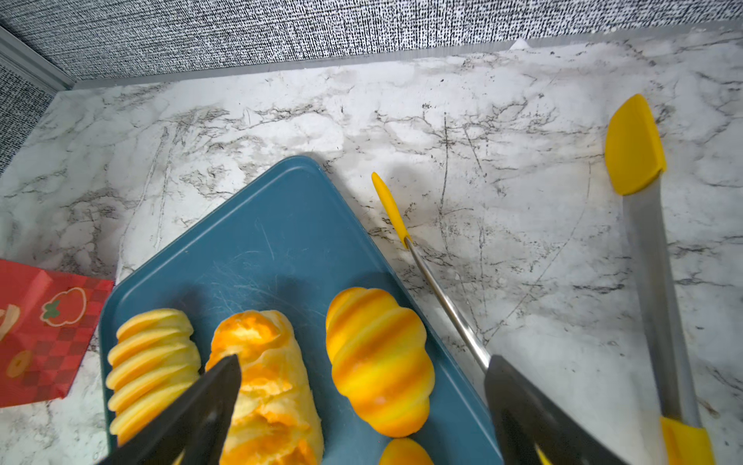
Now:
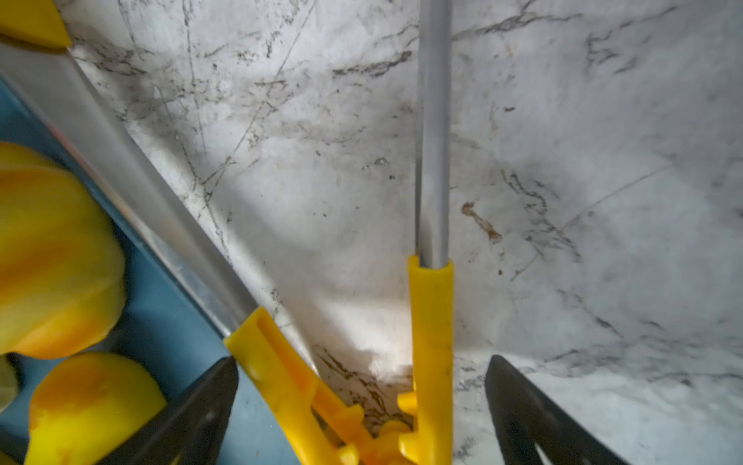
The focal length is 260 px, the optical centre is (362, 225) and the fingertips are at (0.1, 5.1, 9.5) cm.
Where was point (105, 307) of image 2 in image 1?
[428, 407]
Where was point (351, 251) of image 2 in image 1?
[596, 402]
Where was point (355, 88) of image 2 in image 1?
[589, 297]
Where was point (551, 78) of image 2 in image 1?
[724, 314]
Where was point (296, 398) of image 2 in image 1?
out of view
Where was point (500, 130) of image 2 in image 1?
[696, 339]
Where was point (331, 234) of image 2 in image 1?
[579, 386]
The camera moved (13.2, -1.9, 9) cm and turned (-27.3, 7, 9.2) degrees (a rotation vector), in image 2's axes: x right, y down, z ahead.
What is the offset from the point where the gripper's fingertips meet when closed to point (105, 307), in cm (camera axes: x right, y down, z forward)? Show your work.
Match in image 1: (428, 407)
Lens distortion: small
Without the rotation = (428, 407) rotated by (27.3, -7, -9.2) degrees = (401, 251)
Disparity in x = 401 - 105 = 296 px
Pixels from centre = 401 - 362 = 39 px
Depth = (focal length × move right - pixels from centre × move ahead) / disparity = (260 × 13.2 - 39 × 9) / 296 = (3432 - 351) / 296 = 3081 / 296 = 10.4 cm
Right of the camera ≈ -10.3 cm
Down from the camera ≈ 3.1 cm
From the fingertips = (right, down, depth) - fingertips = (-10.3, 3.1, 10.4) - (0.1, 5.1, 9.5) = (-10.4, -2.0, 0.9) cm
Would closing now pinch that exact spot? no
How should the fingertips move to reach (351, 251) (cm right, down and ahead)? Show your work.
Match in image 1: (596, 402)
Lens distortion: small
Without the rotation = (596, 402) rotated by (27.3, -7, -9.2) degrees = (528, 222)
Disparity in x = 528 - 351 = 177 px
Pixels from centre = 528 - 362 = 166 px
Depth = (focal length × move right - pixels from centre × move ahead) / disparity = (260 × 13.2 - 166 × 9) / 177 = (3432 - 1494) / 177 = 1938 / 177 = 10.9 cm
Right of the camera = (x - centre x) × depth / focal length = (351 - 362) × 10.9 / 260 = -0.5 cm
Down from the camera = (y - centre y) × depth / focal length = (251 - 225) × 10.9 / 260 = 1.1 cm
From the fingertips = (right, down, depth) - fingertips = (-0.5, 1.1, 10.9) - (0.1, 5.1, 9.5) = (-0.6, -4.0, 1.4) cm
Would closing now pinch that exact spot? no
